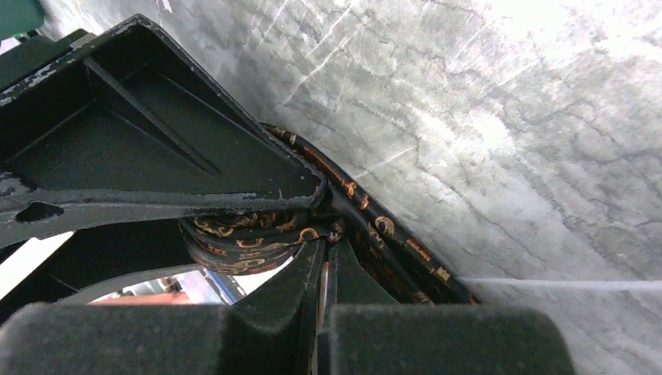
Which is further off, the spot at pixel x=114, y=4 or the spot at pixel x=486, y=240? The spot at pixel x=114, y=4
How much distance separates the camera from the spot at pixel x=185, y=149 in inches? Roughly 4.7 inches
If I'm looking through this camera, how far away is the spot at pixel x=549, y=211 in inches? Roughly 3.1 inches
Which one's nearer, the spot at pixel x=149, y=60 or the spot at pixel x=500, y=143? The spot at pixel x=500, y=143
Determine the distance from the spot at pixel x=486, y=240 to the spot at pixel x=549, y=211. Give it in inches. Roughly 0.8 inches
